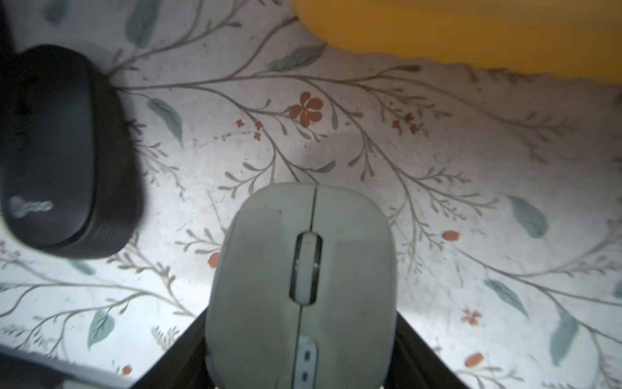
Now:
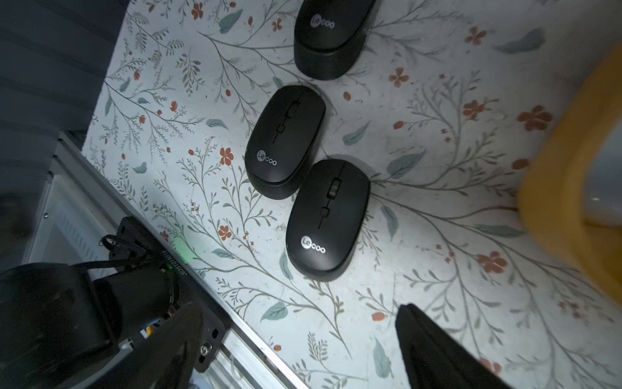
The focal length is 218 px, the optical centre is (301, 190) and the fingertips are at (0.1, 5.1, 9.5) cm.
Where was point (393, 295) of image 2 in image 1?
[219, 221]
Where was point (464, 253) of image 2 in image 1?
[270, 116]
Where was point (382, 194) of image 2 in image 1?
[139, 82]
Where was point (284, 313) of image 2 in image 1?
[111, 322]
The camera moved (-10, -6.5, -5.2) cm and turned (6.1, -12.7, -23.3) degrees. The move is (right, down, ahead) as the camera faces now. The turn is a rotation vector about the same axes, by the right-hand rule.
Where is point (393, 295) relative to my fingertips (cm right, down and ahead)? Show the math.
In image 1: (219, 221)
Lens distortion: small
With the camera's turn undone = (219, 221) rotated by (-6.1, 12.7, 23.3) degrees = (259, 218)
Parallax in x = 259 − 393 = -134 px
Pixels from centre = 259 − 301 = -42 px
Depth = (focal length × move right − pixels from centre × move ahead) / parallax = (218 × (-10) − (-42) × (-5.2)) / (-134) = (-2180 − 218.4) / (-134) = -2398.4 / (-134) = 17.9 cm
Right of the camera ≈ 7.6 cm
Down from the camera ≈ 8.0 cm
From the fingertips = (right, down, depth) − fingertips = (7.6, 8.0, 17.9) − (0.1, 5.1, 9.5) = (7.5, 2.9, 8.4) cm
Would the fingertips close on that exact spot? no
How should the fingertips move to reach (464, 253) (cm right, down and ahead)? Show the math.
In image 1: (270, 116)
Lens distortion: small
With the camera's turn undone = (270, 116) rotated by (-6.1, 12.7, 23.3) degrees = (344, 144)
Parallax in x = 344 − 464 = -120 px
Pixels from centre = 344 − 301 = 43 px
Depth = (focal length × move right − pixels from centre × move ahead) / parallax = (218 × (-10) − 43 × (-5.2)) / (-120) = (-2180 − (-223.6)) / (-120) = -1956.4 / (-120) = 16.3 cm
Right of the camera ≈ 12.2 cm
Down from the camera ≈ 4.4 cm
From the fingertips = (right, down, depth) − fingertips = (12.2, 4.4, 16.3) − (0.1, 5.1, 9.5) = (12.1, -0.7, 6.8) cm
Would the fingertips close on that exact spot? no
